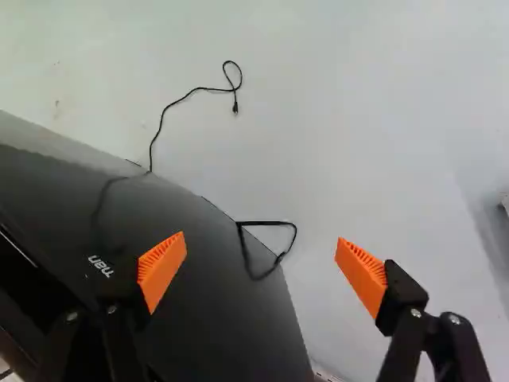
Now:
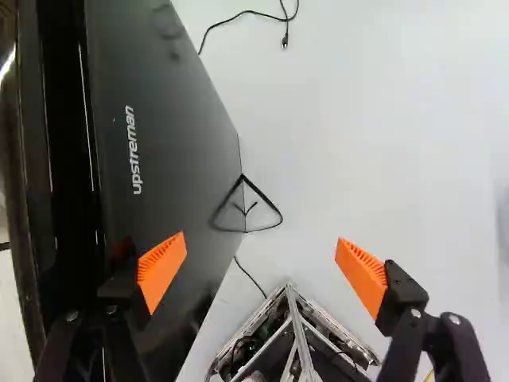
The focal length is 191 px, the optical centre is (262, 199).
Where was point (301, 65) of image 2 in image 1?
[254, 126]
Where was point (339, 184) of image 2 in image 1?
[312, 230]
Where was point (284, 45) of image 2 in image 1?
[235, 112]
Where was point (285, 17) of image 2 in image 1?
[232, 87]
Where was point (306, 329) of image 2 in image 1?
out of view
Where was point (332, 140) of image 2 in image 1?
[296, 189]
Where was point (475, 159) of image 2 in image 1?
[440, 180]
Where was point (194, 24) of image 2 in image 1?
[150, 107]
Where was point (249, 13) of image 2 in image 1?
[199, 90]
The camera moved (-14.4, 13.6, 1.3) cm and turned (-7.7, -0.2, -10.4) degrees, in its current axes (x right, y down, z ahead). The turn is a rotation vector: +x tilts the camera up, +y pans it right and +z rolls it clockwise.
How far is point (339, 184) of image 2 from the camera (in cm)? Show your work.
Match in image 1: (312, 230)
Lens distortion: small
Corrected for the turn = (312, 230) rotated by (7.7, 0.2, 10.4) degrees = (308, 213)
Shift in x = 308 − 339 = -31 px
Pixels from centre = 308 − 262 = 46 px
Depth = (focal length × move right − pixels from centre × move ahead) / shift = (191 × (-14.4) − 46 × 1.3) / (-31) = (-2750.4 − 59.8) / (-31) = -2810.2 / (-31) = 90.7 cm
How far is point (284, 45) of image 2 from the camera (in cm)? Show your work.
Match in image 1: (235, 112)
Lens distortion: small
Corrected for the turn = (235, 112) rotated by (7.7, 0.2, 10.4) degrees = (253, 75)
Shift in x = 253 − 284 = -31 px
Pixels from centre = 253 − 262 = -9 px
Depth = (focal length × move right − pixels from centre × move ahead) / shift = (191 × (-14.4) − (-9) × 1.3) / (-31) = (-2750.4 − (-11.7)) / (-31) = -2738.7 / (-31) = 88.3 cm
